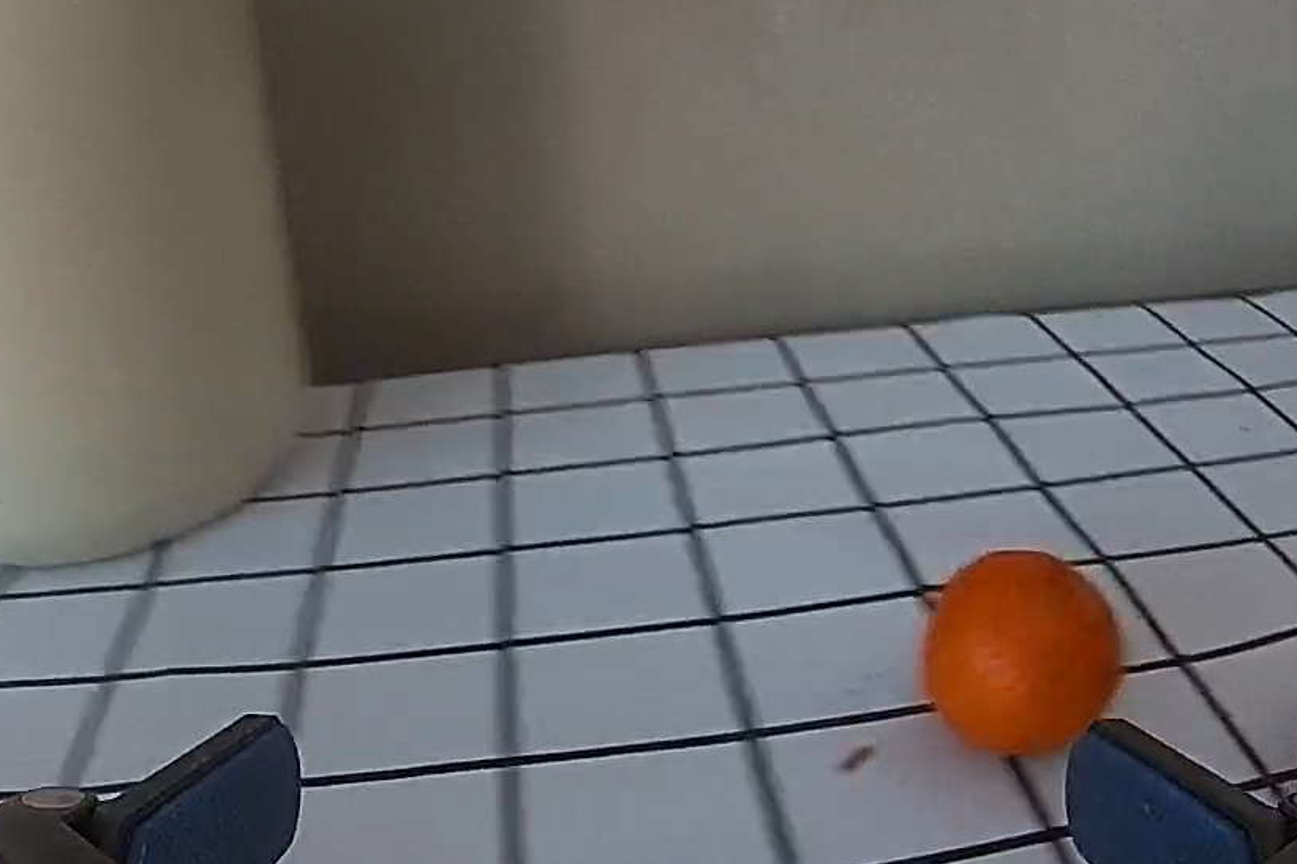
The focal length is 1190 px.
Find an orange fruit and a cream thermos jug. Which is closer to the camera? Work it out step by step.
Orange fruit: at (1022, 646), depth ≈ 20.4 cm
Cream thermos jug: at (40, 82), depth ≈ 24.7 cm
Depths: 20.4 < 24.7
Answer: orange fruit
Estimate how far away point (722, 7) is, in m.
0.397
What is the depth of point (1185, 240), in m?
0.457
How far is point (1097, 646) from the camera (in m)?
0.207
